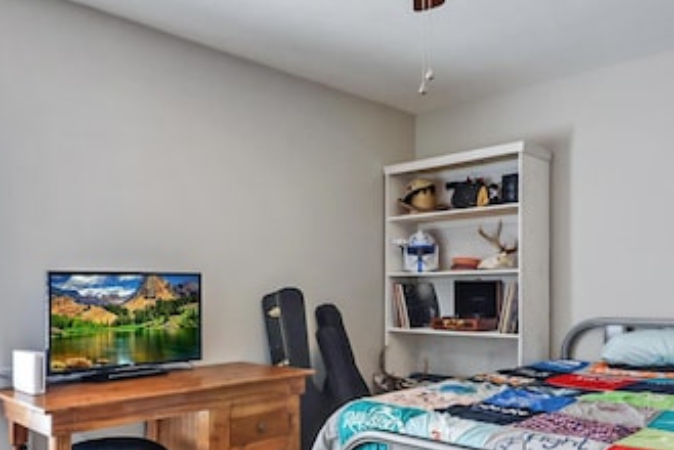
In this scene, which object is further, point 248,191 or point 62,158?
point 248,191

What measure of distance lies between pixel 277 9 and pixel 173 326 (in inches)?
63.1

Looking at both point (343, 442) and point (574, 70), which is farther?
point (574, 70)

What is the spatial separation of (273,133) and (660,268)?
239 centimetres

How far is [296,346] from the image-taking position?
3759 mm

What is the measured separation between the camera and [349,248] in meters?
4.34

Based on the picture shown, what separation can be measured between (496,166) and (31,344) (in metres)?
3.02

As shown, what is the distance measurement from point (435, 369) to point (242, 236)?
1835mm

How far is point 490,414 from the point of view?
7.33ft

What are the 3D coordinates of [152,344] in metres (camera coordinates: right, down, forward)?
(-0.88, 0.58, 3.03)

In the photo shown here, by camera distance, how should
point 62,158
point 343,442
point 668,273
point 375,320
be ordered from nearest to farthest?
point 343,442
point 62,158
point 668,273
point 375,320

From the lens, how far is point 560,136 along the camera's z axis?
410 centimetres

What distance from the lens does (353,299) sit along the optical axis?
14.2 feet

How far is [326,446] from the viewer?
252cm

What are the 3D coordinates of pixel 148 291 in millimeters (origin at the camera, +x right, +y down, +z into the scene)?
(-901, 328, 3066)

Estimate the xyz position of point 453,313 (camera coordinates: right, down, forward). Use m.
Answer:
(0.82, 0.63, 4.40)

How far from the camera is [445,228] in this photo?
15.0ft

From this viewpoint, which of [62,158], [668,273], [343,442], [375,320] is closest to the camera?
[343,442]

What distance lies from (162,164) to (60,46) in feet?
2.29

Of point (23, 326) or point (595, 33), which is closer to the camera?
point (23, 326)

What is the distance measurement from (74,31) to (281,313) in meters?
1.78

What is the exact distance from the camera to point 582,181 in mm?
3973

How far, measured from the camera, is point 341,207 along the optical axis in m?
4.31
